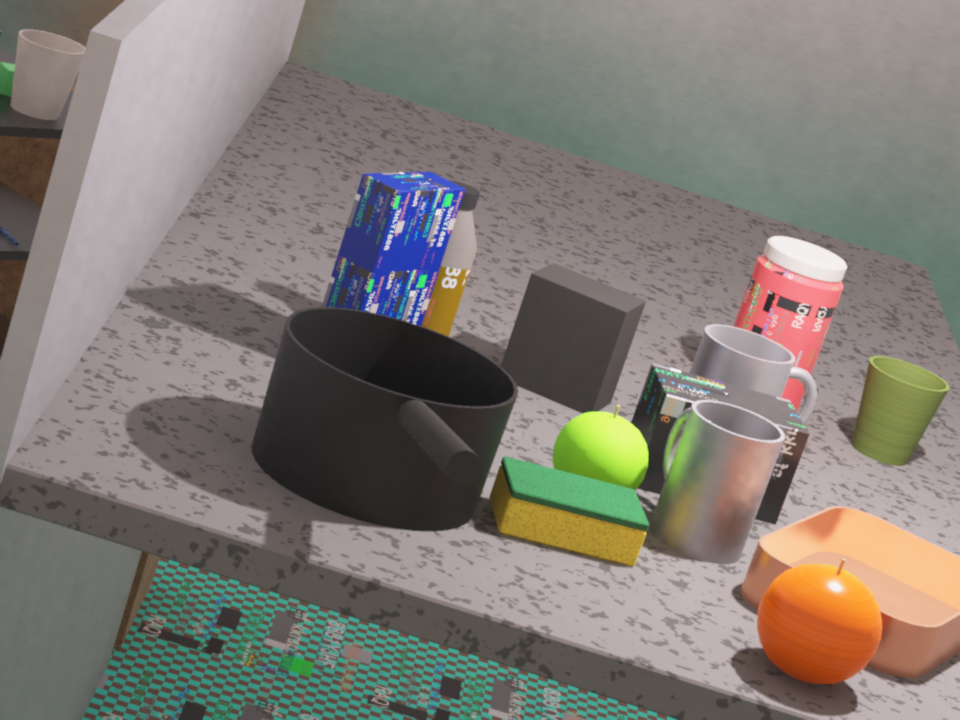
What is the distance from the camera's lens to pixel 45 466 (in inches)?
68.35

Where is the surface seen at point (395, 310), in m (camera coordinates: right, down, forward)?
(-0.066, -0.039, 2.095)

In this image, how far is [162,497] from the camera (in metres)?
1.748

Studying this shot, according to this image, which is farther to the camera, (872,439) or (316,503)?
(872,439)

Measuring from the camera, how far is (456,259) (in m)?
2.144

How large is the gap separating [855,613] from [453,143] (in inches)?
51.34

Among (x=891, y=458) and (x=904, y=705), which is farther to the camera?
(x=891, y=458)

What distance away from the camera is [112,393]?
1.900 m

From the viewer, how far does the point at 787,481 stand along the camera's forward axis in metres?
2.069

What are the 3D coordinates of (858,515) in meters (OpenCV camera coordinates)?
(0.289, 0.119, 2.044)

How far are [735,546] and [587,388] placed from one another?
0.273 metres

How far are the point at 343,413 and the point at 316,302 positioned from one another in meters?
0.465

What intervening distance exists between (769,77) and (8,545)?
2687 millimetres

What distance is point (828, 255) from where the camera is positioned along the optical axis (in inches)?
92.68

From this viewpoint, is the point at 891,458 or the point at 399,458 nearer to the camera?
the point at 399,458

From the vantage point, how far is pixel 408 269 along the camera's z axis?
2085mm

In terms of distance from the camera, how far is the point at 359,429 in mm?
1799
